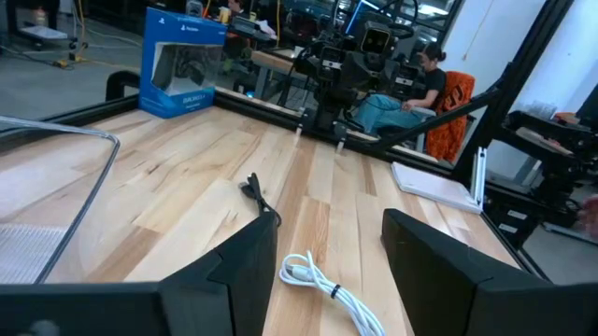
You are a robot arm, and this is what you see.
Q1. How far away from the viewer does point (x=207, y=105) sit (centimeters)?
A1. 71.0 centimeters.

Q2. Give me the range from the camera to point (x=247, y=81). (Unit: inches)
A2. 101.6 inches.

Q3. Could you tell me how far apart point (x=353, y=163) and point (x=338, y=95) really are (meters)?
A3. 0.160 meters.

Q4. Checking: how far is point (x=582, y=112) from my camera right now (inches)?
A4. 128.4 inches.

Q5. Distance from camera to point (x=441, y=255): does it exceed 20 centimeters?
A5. No.

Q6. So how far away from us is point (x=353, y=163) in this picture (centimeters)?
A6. 66.8 centimeters.

